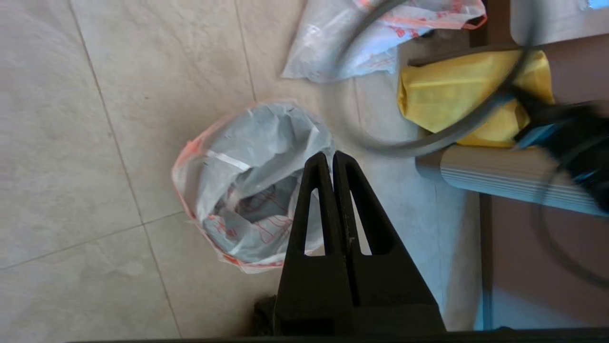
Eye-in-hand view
The z-distance from the camera to the bin at pixel (259, 192) is 608 mm.
In camera coordinates, the surface at (571, 25) has a depth of 601 mm.
Looking at the surface at (202, 307) and the surface at (77, 283), the one further back is the surface at (202, 307).
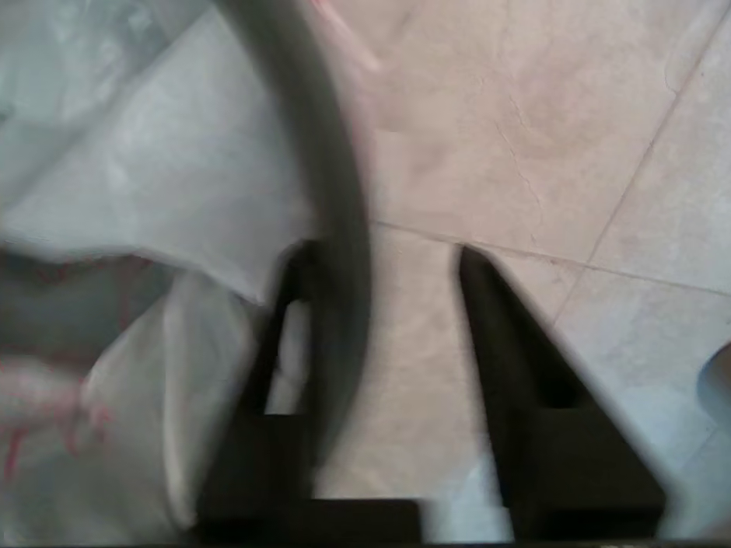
The z-distance from the camera to the surface at (483, 214) is 419 mm.
In camera coordinates, the surface at (680, 455) has a depth of 628 mm.
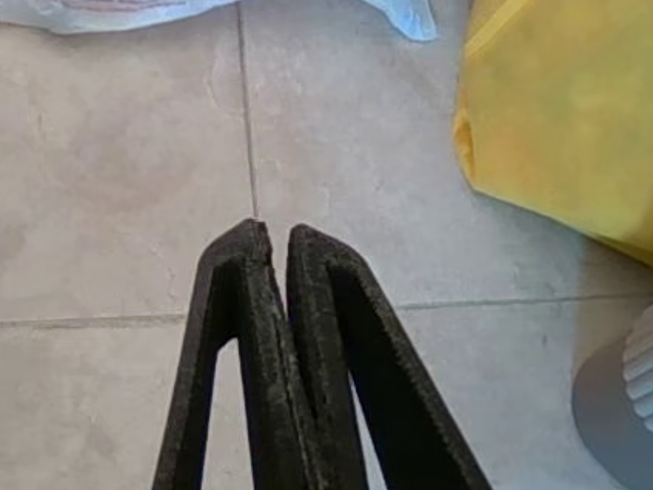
The z-distance from the camera to the surface at (411, 255) is 721 mm.
In camera coordinates, the surface at (142, 284) has a depth of 690 mm.
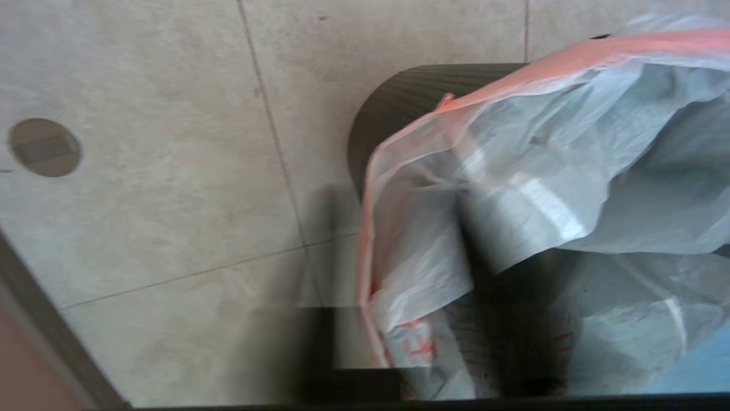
The z-distance from the camera to the surface at (340, 272) is 505 mm.
In camera coordinates, the surface at (141, 87) has a depth of 365 mm.
